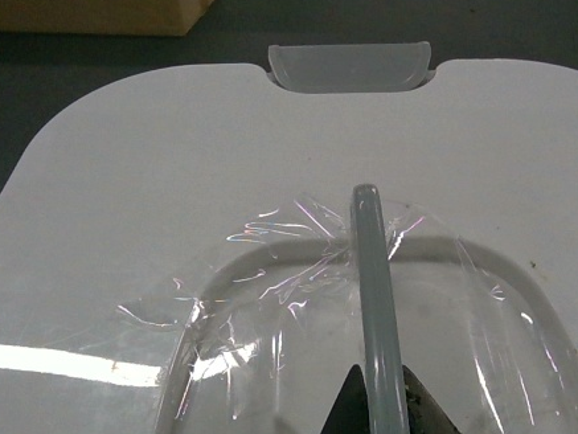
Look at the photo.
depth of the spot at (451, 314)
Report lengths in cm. It's roughly 13.1 cm from the lens.
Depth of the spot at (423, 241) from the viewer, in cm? The spot at (423, 241) sits about 14.9 cm away.
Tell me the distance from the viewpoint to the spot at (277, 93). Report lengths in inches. I'd estimate 8.2 in.
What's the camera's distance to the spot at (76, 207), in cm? Looks like 17.0 cm.
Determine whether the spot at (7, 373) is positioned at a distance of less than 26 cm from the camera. yes
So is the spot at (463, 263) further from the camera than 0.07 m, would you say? yes
